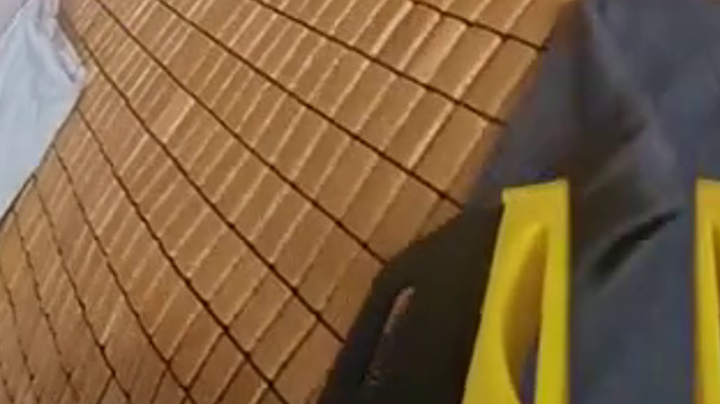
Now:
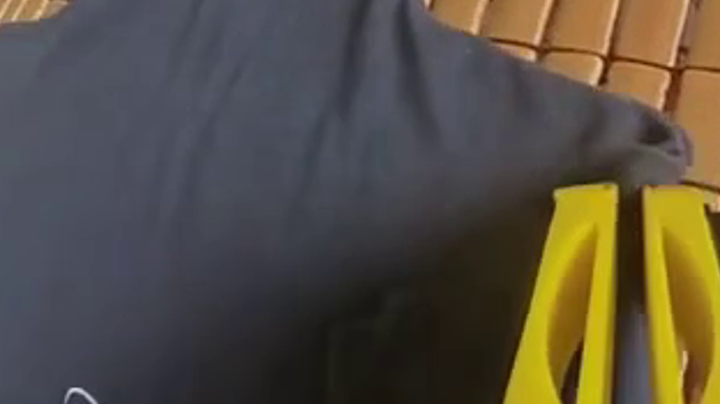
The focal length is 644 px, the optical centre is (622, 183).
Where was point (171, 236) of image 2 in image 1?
out of view
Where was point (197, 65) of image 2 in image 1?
out of view
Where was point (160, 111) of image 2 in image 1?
out of view
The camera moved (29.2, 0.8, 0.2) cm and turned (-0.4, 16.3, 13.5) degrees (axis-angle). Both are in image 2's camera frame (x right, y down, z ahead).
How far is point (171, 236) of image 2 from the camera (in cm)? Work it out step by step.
In image 1: out of view, so can't triangulate
Depth by eye ≈ 21.1 cm
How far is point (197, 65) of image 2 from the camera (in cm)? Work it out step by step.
In image 1: out of view, so can't triangulate
Depth by eye ≈ 23.5 cm
